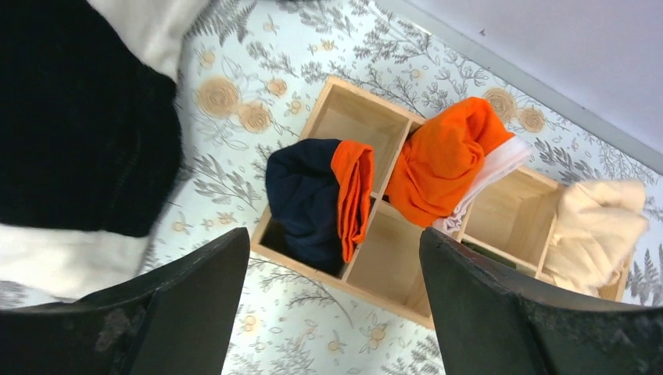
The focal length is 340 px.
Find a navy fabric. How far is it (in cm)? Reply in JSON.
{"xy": [300, 179], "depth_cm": 23.8}
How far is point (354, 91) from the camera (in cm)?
28.5
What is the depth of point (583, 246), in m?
0.278
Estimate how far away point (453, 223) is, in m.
0.279
